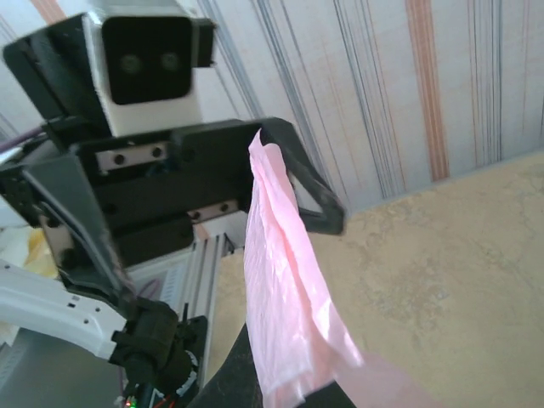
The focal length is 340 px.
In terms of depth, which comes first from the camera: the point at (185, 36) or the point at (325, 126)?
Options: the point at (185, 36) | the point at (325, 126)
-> the point at (185, 36)
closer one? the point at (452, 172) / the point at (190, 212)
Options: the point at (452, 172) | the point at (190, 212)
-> the point at (190, 212)
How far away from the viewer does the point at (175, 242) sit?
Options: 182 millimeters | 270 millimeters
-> 182 millimeters
